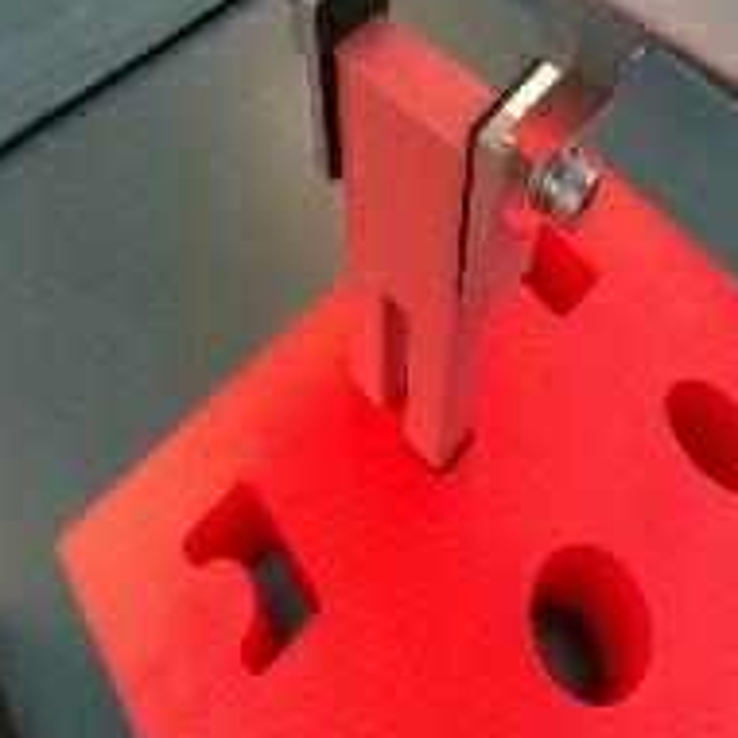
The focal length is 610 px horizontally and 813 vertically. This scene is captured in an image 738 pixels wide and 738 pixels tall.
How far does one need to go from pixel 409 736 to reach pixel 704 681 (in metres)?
0.08

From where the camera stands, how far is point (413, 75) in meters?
0.12

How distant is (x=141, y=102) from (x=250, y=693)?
26.6 centimetres

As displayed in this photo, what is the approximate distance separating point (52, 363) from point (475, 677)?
21.2 centimetres

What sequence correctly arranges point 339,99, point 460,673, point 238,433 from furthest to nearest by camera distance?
point 238,433
point 460,673
point 339,99

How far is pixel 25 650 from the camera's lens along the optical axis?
228mm

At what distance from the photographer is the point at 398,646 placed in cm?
17.6

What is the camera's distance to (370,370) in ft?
0.64

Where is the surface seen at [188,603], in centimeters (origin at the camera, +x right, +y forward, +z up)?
(-5.3, 18.3, -5.2)

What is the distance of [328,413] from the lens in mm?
206

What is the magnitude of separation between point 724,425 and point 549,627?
0.08 metres

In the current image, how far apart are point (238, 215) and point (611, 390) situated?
0.19 metres

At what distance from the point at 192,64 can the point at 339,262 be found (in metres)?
0.14

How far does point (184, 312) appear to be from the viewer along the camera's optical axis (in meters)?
0.28

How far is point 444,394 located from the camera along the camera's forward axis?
6.49 inches

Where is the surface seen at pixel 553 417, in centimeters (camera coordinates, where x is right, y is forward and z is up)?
(6.2, 20.3, -1.2)

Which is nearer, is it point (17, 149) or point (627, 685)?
point (627, 685)

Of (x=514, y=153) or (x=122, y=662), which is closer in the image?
(x=514, y=153)

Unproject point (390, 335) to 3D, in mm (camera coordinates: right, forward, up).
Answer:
(6, 178, 7)

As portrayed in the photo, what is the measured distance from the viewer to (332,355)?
0.22 m

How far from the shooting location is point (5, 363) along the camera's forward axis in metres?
0.28

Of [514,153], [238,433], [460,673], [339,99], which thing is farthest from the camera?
[238,433]

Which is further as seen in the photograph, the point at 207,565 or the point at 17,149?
the point at 17,149
